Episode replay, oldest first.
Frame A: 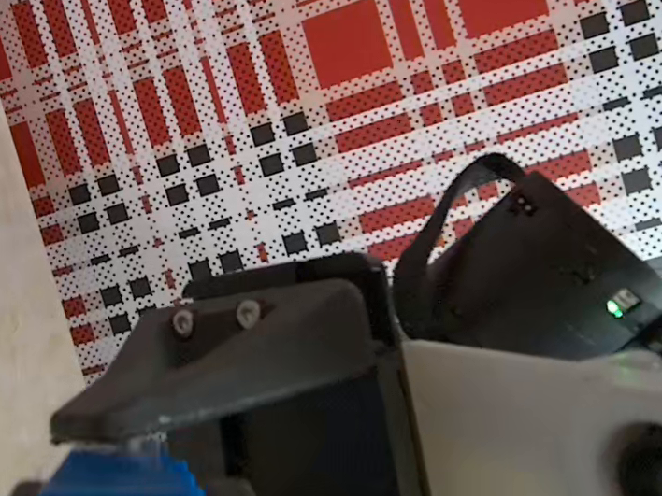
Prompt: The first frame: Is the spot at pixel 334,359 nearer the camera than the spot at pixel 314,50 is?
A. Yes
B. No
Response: A. Yes

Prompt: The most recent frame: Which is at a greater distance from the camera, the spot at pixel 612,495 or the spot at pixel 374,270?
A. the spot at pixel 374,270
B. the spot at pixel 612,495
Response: A. the spot at pixel 374,270

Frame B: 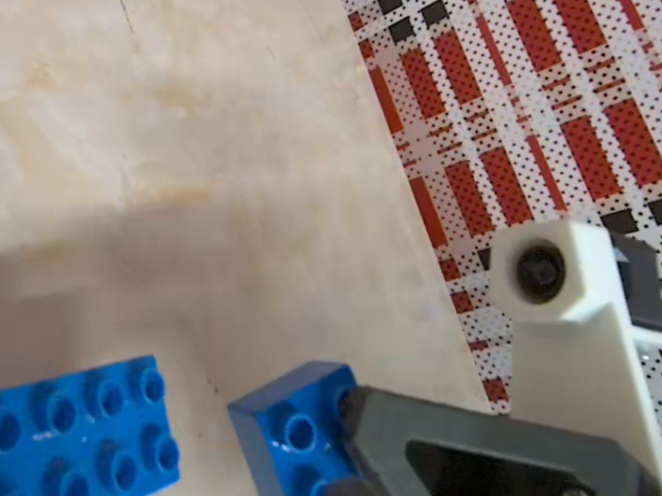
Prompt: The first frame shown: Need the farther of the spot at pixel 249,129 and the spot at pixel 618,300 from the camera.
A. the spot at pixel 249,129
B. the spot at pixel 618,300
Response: A. the spot at pixel 249,129

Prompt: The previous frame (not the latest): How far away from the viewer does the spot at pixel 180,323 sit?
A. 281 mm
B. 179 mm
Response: B. 179 mm

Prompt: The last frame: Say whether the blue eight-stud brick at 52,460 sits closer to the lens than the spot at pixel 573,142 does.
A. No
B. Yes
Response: B. Yes

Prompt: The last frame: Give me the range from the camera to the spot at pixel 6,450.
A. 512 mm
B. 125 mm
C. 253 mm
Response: B. 125 mm

